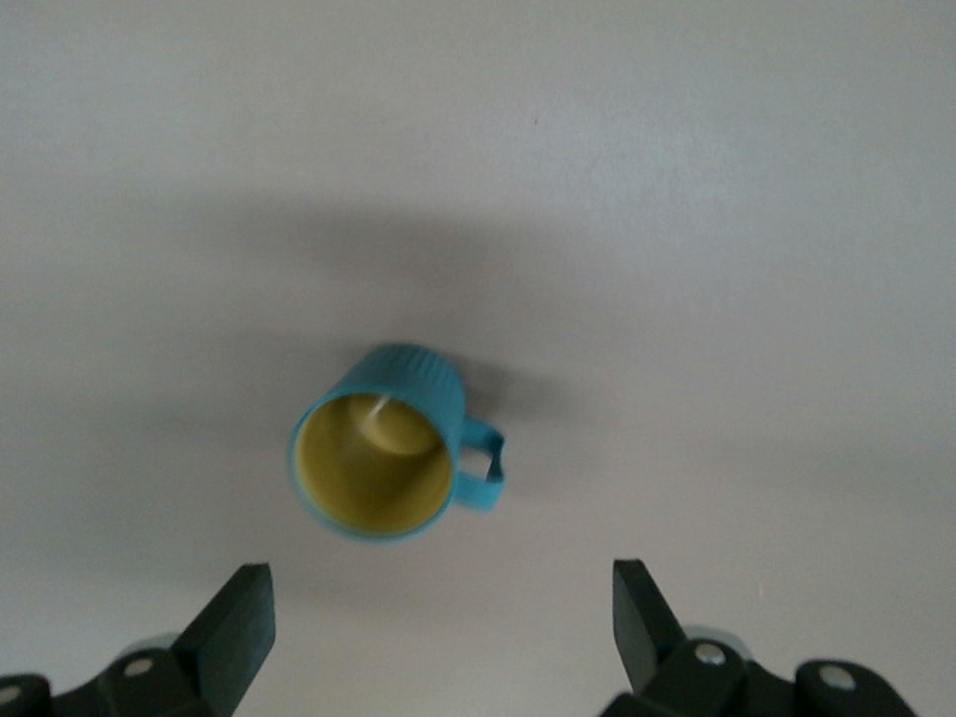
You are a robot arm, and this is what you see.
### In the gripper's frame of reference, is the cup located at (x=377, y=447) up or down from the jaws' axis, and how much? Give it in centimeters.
2.2 centimeters down.

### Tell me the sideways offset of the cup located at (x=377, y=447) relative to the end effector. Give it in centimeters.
5.6 centimeters left.

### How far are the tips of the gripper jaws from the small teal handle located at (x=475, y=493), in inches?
~5.5 inches.

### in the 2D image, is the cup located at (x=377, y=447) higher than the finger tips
Yes.

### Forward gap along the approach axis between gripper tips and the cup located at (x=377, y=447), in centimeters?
~21.4 centimeters.

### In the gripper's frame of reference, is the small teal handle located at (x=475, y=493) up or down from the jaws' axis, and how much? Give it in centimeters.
2.6 centimeters down.

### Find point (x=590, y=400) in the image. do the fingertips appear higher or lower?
Lower.

